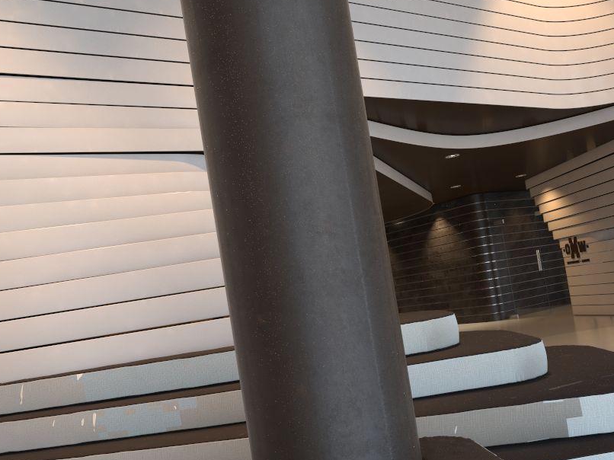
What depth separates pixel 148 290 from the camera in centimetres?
401

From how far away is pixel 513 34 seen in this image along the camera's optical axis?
7873 mm

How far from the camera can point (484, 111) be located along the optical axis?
7.74 m

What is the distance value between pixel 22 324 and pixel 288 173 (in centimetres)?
308

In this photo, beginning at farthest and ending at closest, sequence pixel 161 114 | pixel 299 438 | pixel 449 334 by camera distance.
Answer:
pixel 161 114
pixel 449 334
pixel 299 438

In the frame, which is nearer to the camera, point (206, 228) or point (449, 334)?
point (449, 334)

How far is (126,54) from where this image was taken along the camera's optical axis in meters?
5.07

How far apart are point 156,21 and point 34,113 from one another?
123 cm

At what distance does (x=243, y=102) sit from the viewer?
4.53ft

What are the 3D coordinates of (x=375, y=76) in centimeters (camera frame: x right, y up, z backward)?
(65, 145, -649)

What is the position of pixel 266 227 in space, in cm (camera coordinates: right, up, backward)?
(-8, 0, -135)

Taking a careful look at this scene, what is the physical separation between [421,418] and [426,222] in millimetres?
12631

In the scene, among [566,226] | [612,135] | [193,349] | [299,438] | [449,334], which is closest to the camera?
[299,438]

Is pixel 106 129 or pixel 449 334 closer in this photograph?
pixel 449 334

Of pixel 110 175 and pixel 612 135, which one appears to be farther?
pixel 612 135

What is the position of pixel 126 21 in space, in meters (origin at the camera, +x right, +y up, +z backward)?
(-1.33, 1.53, -5.11)

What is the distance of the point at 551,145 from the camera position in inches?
381

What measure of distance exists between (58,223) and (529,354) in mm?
2982

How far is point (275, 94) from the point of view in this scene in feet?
4.49

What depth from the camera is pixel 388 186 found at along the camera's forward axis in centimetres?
985

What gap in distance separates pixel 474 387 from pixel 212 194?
207cm

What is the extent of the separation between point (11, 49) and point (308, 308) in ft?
13.3

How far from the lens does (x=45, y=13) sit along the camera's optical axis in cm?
478
